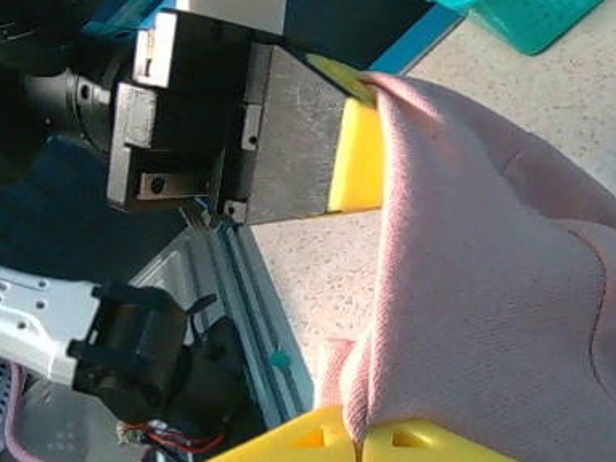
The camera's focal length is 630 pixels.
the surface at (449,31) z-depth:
68.5 centimeters
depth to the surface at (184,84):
19.5 centimeters
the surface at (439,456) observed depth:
7.5 centimeters
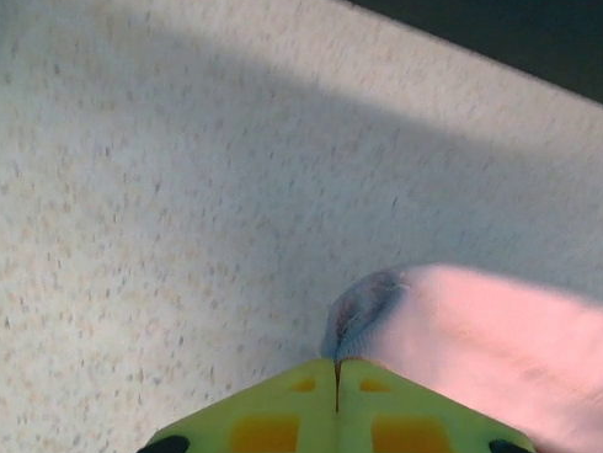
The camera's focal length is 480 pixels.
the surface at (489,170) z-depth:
42.2 centimeters
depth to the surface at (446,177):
40.0 centimeters
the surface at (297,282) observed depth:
32.5 centimeters
